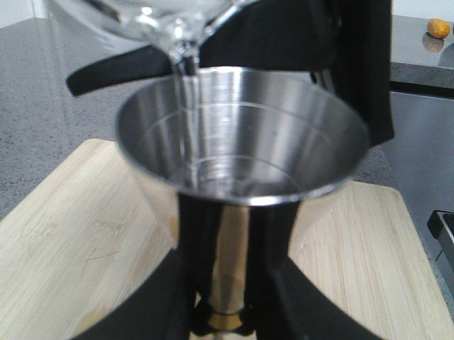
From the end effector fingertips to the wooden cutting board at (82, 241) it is 13.9 cm.
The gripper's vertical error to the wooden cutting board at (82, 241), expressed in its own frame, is 5.5 cm down.
